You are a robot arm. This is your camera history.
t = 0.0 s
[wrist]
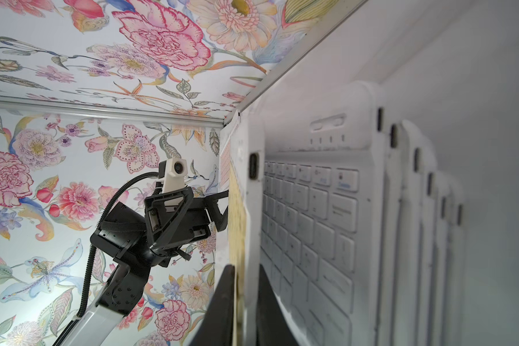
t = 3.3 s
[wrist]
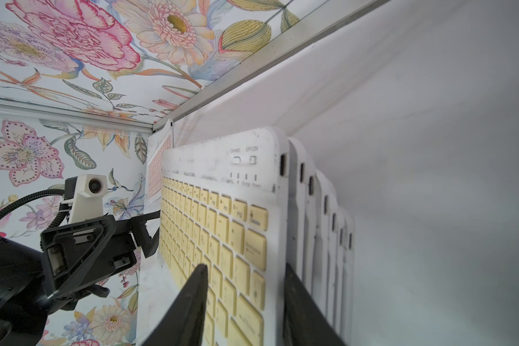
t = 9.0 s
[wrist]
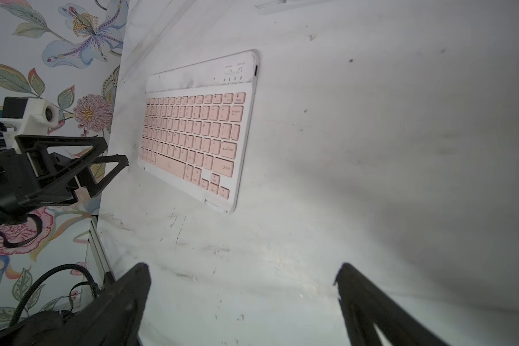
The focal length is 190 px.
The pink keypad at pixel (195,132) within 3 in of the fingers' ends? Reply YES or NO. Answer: NO
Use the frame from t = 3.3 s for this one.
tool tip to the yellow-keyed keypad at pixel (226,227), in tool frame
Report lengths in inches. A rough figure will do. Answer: left by 0 in, up by 0 in, forward by 1 in
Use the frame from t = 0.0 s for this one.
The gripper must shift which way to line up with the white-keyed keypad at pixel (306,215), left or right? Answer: right
